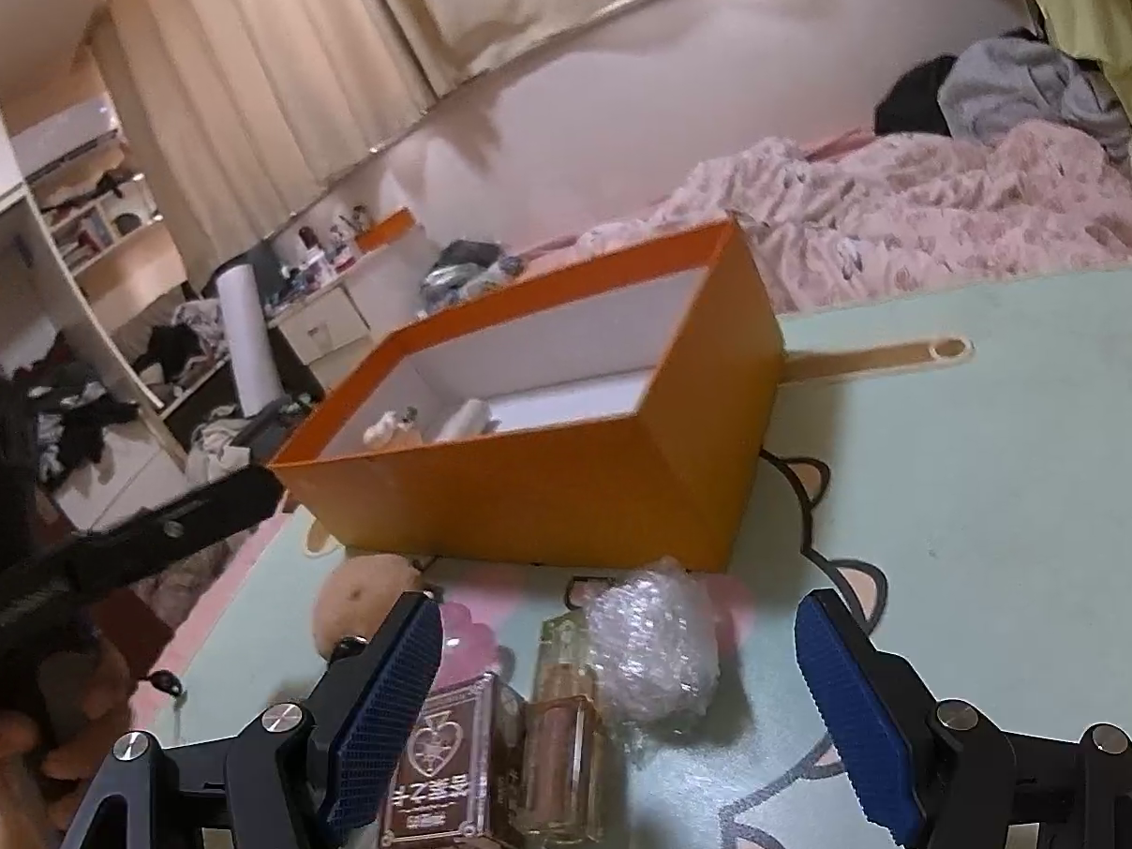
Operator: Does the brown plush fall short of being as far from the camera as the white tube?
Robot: yes
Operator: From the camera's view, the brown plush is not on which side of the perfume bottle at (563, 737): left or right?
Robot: right
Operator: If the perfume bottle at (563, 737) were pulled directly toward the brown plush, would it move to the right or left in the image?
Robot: left
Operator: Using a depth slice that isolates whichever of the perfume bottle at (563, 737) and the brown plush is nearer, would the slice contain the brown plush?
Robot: no
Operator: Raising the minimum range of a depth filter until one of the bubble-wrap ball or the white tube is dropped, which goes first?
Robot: the bubble-wrap ball
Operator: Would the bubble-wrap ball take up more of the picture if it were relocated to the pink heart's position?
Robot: no
